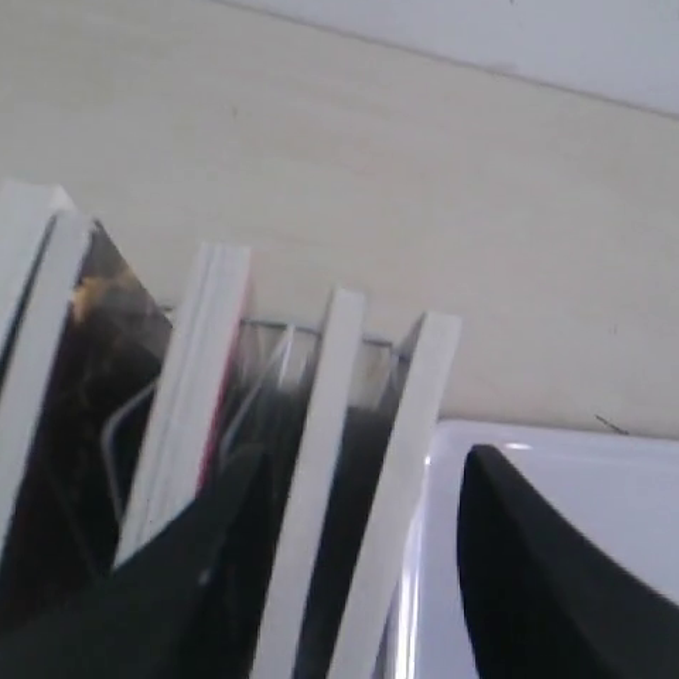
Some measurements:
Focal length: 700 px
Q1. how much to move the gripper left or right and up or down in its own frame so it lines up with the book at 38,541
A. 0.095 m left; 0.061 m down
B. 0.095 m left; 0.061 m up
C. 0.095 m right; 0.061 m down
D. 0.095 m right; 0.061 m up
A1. A

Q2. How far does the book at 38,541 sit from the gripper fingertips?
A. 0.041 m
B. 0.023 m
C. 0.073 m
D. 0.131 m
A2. D

